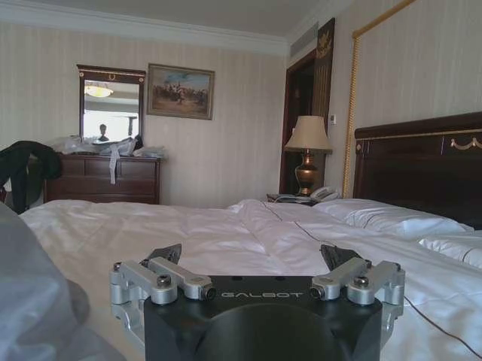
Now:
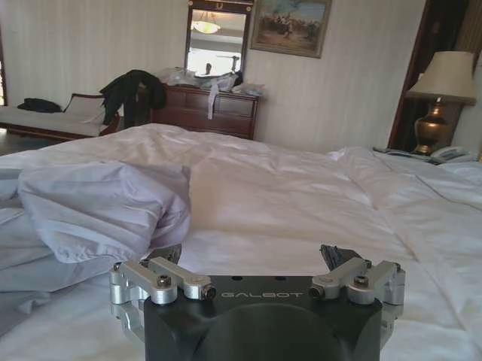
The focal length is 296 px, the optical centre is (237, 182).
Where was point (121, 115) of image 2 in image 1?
[8, 190]
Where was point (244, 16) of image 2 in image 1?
[137, 85]
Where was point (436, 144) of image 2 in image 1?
[313, 186]
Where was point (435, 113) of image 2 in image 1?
[307, 161]
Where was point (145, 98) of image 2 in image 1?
[37, 169]
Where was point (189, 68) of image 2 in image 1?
[86, 136]
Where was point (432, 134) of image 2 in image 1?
[308, 179]
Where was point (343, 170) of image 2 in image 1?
[242, 223]
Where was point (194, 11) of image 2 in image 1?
[86, 81]
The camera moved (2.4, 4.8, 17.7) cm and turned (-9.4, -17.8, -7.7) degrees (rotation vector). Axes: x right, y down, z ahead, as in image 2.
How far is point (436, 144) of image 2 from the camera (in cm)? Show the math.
Same point in image 1: (313, 186)
Lens distortion: small
Corrected for the turn = (313, 186) rotated by (9.4, 17.8, 7.7) degrees = (427, 153)
Disparity in x = 427 - 436 = -9 px, too small to triangulate
Depth ≈ 219.1 cm
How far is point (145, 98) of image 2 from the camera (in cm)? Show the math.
Same point in image 1: (37, 169)
Lens distortion: small
Corrected for the turn = (37, 169) rotated by (9.4, 17.8, 7.7) degrees = (153, 106)
Disparity in x = 153 - 145 = 8 px, too small to triangulate
Depth ≈ 309.7 cm
